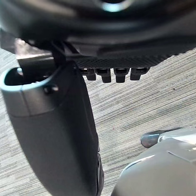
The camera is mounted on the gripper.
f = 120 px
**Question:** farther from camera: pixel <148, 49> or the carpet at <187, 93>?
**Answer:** It's the carpet at <187, 93>.

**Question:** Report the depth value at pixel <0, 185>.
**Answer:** Looks like 78.4 cm.

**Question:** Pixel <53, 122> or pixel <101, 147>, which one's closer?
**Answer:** Pretty sure it's pixel <53, 122>.

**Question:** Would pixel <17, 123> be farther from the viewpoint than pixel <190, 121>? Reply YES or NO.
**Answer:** NO

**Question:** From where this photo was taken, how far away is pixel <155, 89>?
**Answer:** The depth is 58.2 cm.

